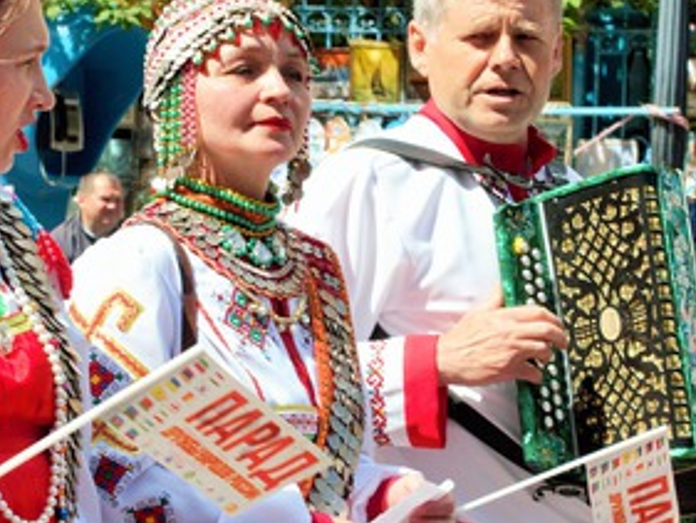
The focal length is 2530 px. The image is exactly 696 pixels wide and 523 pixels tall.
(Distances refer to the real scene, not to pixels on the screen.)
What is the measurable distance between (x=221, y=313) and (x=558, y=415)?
0.66 metres

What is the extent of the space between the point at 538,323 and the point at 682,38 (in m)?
3.92

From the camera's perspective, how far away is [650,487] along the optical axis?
4.25 m

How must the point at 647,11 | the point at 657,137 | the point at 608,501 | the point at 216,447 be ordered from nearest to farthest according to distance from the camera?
1. the point at 216,447
2. the point at 608,501
3. the point at 657,137
4. the point at 647,11

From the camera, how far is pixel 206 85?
432 centimetres

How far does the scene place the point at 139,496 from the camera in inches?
160

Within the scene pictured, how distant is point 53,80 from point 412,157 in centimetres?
911

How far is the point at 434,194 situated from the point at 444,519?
0.81 meters

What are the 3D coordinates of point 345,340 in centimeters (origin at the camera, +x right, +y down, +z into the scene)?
(0, 14, 440)

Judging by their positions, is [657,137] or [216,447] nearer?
[216,447]

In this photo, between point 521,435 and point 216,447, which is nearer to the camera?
point 216,447

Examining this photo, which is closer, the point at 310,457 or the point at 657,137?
the point at 310,457

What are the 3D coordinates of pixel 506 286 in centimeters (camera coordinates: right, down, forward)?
(28, 4, 451)

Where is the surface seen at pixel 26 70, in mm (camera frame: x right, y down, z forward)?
(-477, -283, 3751)

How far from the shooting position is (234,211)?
433cm

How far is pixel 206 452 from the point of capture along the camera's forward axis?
11.5 feet

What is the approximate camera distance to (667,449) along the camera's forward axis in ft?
14.0

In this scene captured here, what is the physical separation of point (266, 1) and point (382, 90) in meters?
8.22

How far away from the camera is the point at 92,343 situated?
411 cm

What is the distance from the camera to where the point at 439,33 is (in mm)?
4896

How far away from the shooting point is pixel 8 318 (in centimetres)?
364

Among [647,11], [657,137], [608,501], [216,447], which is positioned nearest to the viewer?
[216,447]

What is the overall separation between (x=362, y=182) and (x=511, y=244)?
0.40m
